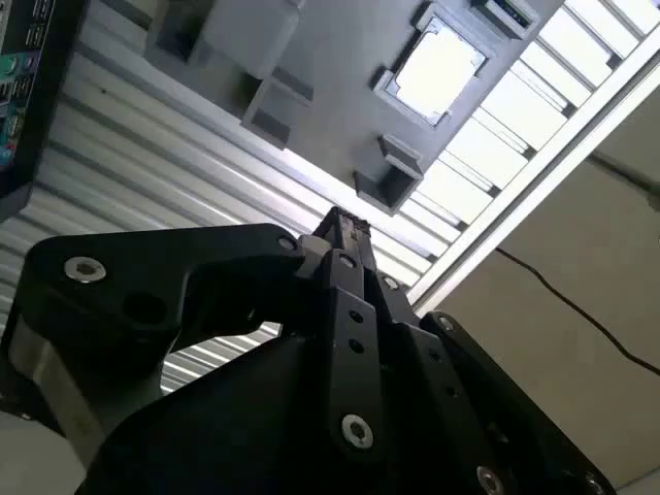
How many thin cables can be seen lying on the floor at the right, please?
Just one
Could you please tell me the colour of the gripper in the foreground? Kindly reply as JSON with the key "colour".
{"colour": "black"}
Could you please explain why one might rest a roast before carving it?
Resting a roast helps it hold on to its juices when it is carved.
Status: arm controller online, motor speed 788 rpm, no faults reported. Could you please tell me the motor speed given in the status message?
The reported motor speed is 788 rpm.
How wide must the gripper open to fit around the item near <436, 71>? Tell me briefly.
The item near <436, 71>: about 4.3 centimetres.
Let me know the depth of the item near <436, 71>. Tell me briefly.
Somewhere near 27.0 centimetres.
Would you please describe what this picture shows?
A robot gripper is held over a ribbed, light metallic surface, with a grey panel bearing raised holders and a bright rectangular piece, and part of a device with ports at the left edge.
